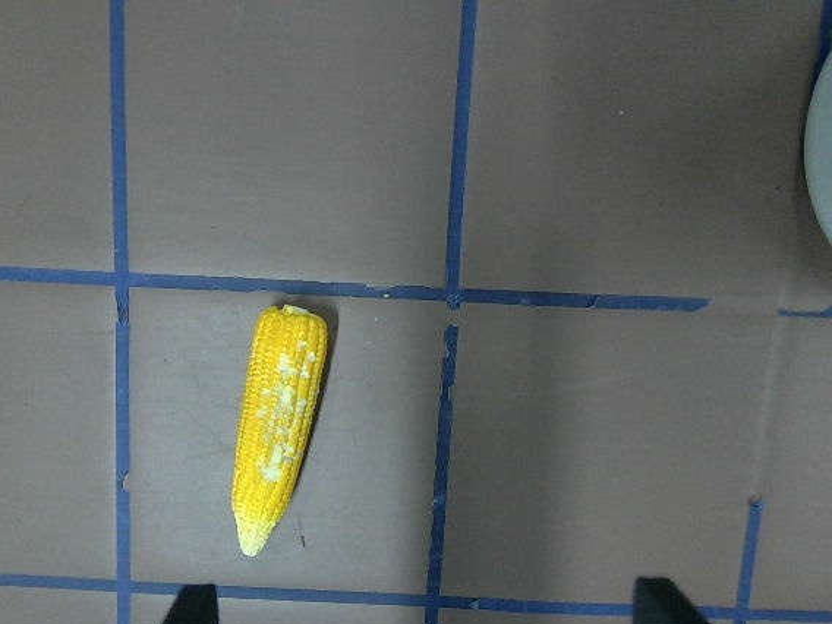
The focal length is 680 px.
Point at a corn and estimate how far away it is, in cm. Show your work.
Position in the image: (290, 337)
Edge pixels: (252, 556), (296, 308)
Apparent size = √((296 - 252)² + (556 - 308)²) = 252 px
True size ≈ 18.2 cm
Distance = focal length · true size / apparent size = 680 · 18.2 / 252 = 49.1 cm
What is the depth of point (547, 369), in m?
0.496
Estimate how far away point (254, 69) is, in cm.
46.3
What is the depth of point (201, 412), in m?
0.503
